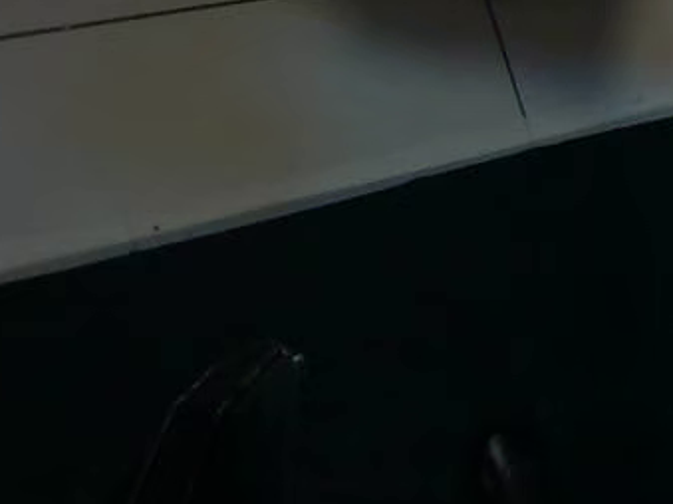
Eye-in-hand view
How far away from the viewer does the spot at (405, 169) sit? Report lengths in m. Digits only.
0.763
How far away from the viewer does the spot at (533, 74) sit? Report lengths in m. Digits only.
0.803
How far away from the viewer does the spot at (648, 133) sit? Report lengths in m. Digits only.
0.804
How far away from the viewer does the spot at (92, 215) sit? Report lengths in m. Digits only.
0.714
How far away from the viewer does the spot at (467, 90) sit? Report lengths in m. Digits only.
0.791
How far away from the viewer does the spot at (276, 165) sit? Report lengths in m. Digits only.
0.747
